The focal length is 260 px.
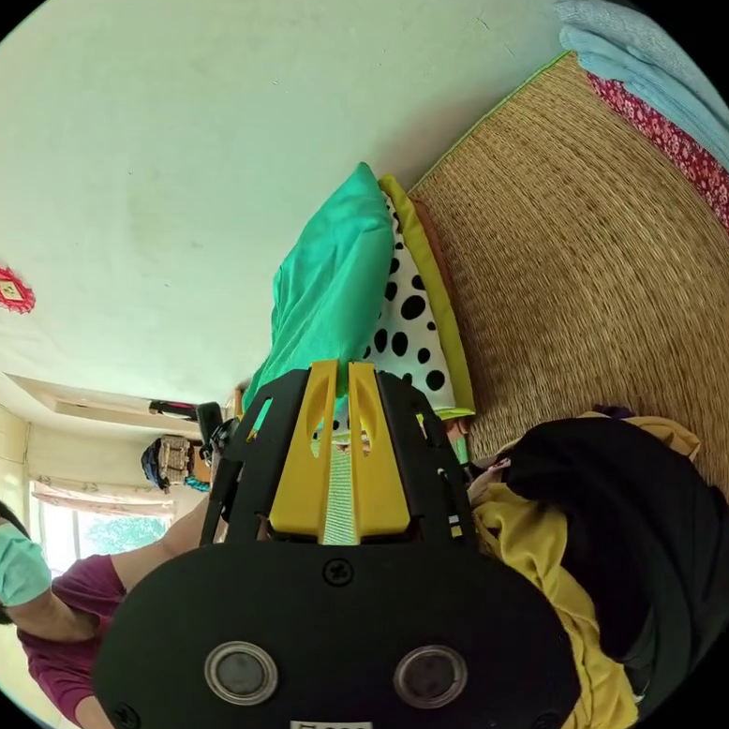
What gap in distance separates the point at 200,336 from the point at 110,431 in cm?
284.1

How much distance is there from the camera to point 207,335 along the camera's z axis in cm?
81.3

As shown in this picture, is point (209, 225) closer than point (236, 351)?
Yes

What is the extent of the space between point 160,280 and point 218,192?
0.33 metres

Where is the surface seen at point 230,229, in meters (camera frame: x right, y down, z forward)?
(-0.266, -0.279, 0.450)

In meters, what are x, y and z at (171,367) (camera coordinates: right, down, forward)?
(-0.877, 0.011, 0.991)

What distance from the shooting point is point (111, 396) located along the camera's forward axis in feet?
4.20

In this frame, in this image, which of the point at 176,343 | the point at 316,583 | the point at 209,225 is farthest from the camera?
the point at 176,343

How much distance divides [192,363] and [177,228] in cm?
73.2

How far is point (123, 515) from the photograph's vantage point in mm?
2072

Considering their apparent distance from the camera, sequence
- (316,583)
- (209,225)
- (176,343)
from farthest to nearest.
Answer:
(176,343)
(209,225)
(316,583)

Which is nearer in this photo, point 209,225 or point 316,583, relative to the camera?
point 316,583

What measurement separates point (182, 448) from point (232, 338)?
2322 millimetres

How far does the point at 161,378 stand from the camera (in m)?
1.07

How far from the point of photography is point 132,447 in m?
2.49

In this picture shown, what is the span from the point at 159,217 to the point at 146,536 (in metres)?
4.06

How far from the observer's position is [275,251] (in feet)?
1.77

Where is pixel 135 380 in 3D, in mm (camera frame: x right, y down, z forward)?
(-1218, 82, 1065)

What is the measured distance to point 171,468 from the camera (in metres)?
2.15

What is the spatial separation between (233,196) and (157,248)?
235 millimetres

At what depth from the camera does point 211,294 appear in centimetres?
62.8

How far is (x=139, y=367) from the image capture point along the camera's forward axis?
0.94 meters

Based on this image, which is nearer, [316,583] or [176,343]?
[316,583]
